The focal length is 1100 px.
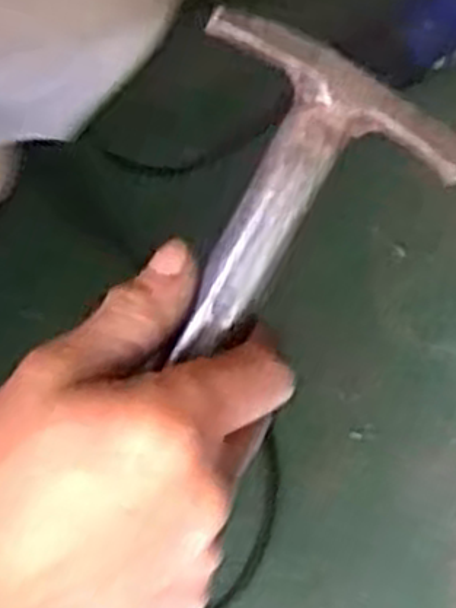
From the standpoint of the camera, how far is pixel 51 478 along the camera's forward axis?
315 millimetres

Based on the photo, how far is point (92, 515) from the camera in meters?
0.32

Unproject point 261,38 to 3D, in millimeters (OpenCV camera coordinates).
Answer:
(11, -85, 347)

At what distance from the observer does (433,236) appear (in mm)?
790

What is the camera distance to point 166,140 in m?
0.85

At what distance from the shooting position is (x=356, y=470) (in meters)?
0.73

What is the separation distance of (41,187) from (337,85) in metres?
0.52

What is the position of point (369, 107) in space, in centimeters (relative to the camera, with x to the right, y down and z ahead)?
(4.6, -6.4, 35.5)

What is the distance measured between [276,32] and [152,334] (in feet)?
0.34

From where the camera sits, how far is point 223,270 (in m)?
0.36

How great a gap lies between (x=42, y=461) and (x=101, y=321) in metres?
0.05

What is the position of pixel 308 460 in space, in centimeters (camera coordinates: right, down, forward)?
(5.3, 10.4, 73.4)

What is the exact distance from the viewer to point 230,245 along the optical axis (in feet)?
1.19

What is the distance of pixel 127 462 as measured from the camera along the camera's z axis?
0.32 m

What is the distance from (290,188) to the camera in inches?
14.13
